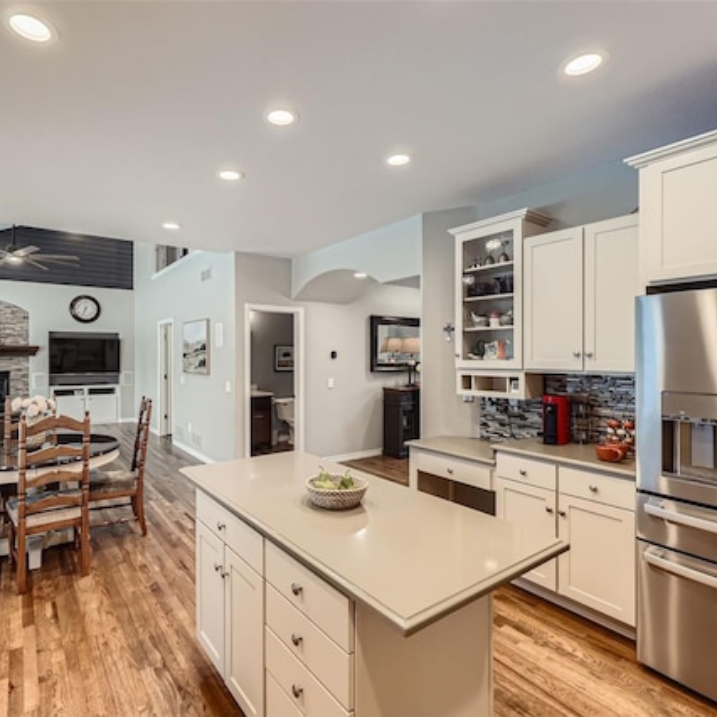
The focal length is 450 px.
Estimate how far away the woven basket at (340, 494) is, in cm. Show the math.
Edges: (306, 493), (365, 495)
Physical size ≈ 22.5 cm
Size in pixels = √((365 - 306)² + (495 - 493)²) = 59 px
Depth = focal length × physical size / size in pixels = 450 × 22.5 / 59 = 171.6 cm
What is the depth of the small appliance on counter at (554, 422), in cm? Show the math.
Edges: (556, 394), (556, 445)
Physical size ≈ 32.9 cm
Size in pixels = 445 - 394 = 51 px
Depth = focal length × physical size / size in pixels = 450 × 32.9 / 51 = 290.3 cm
